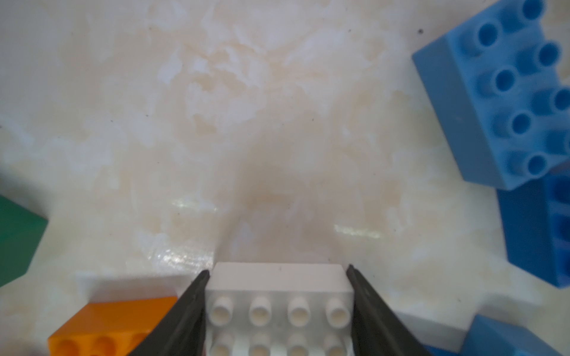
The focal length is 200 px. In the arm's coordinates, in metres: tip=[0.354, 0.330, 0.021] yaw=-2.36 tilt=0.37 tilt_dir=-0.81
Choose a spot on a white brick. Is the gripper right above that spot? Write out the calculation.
White brick: at (278, 296)
Spot straight below the gripper: (280, 286)
Gap right in the image ~ 0.000 m
Gap up in the image ~ 0.008 m (measured in the arm's xy plane; from this camera angle, the point appears below the landing spot)
Image right, in the arm's axes = (cos(yaw), sin(yaw)) = (cos(-2.36), sin(-2.36)) = (-0.710, -0.704)
Image up, in the arm's axes = (-sin(yaw), cos(yaw)) = (0.704, -0.710)
Move = gap right * image right + gap up * image up = 0.000 * (-0.710, -0.704) + 0.008 * (0.704, -0.710) = (0.006, -0.006) m
Goal = tip + move = (0.354, 0.330) + (0.006, -0.006) = (0.360, 0.324) m
Length of the move = sqrt(0.006**2 + (-0.006)**2) = 0.008 m
Lined up (within 0.02 m)? 0.008 < 0.02, so yes
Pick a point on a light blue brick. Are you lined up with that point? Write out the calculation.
Light blue brick: at (499, 99)
Spot straight below the gripper: (280, 286)
Gap right in the image ~ 0.084 m
Gap up in the image ~ 0.079 m
Image right, in the arm's axes = (cos(yaw), sin(yaw)) = (cos(-2.36), sin(-2.36)) = (-0.710, -0.704)
Image up, in the arm's axes = (-sin(yaw), cos(yaw)) = (0.704, -0.710)
Move = gap right * image right + gap up * image up = 0.084 * (-0.710, -0.704) + 0.079 * (0.704, -0.710) = (-0.004, -0.115) m
Goal = tip + move = (0.354, 0.330) + (-0.004, -0.115) = (0.350, 0.215) m
Length of the move = sqrt((-0.004)**2 + (-0.115)**2) = 0.115 m
Lined up (within 0.02 m)? 0.115 >= 0.02, so no
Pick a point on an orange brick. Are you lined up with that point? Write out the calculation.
Orange brick: at (114, 326)
Spot straight below the gripper: (280, 286)
Gap right in the image ~ -0.072 m
Gap up in the image ~ -0.012 m
Image right, in the arm's axes = (cos(yaw), sin(yaw)) = (cos(-2.36), sin(-2.36)) = (-0.710, -0.704)
Image up, in the arm's axes = (-sin(yaw), cos(yaw)) = (0.704, -0.710)
Move = gap right * image right + gap up * image up = -0.072 * (-0.710, -0.704) + (-0.012) * (0.704, -0.710) = (0.043, 0.059) m
Goal = tip + move = (0.354, 0.330) + (0.043, 0.059) = (0.397, 0.389) m
Length of the move = sqrt(0.043**2 + 0.059**2) = 0.073 m
Lined up (within 0.02 m)? 0.073 >= 0.02, so no
